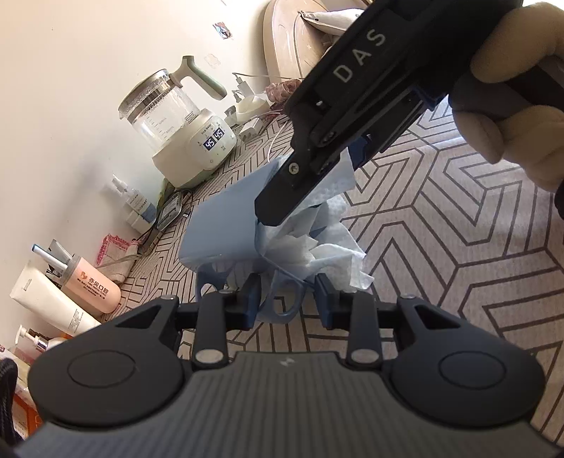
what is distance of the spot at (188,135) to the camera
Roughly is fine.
435 millimeters

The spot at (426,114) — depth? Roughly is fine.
234 millimeters

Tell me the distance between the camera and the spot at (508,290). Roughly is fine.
100 millimeters

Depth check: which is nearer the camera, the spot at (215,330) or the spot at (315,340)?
the spot at (215,330)

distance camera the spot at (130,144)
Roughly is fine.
537 millimeters

